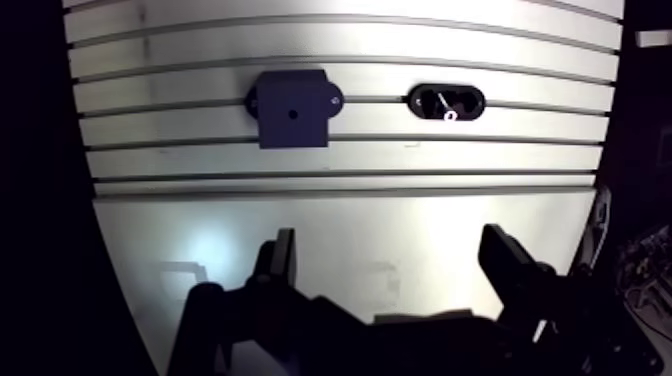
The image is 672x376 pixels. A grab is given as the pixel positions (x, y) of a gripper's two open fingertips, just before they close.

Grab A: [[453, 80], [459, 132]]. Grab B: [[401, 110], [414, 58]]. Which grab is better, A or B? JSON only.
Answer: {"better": "A", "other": "slips"}

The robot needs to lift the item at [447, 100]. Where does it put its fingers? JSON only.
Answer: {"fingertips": [[452, 136], [454, 76]]}

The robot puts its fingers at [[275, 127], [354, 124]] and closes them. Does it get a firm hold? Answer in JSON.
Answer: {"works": false, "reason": "finger_hits_object"}

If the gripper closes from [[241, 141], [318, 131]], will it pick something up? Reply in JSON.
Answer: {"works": false, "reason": "finger_hits_object"}

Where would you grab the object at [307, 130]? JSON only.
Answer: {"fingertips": [[253, 109], [333, 106]]}

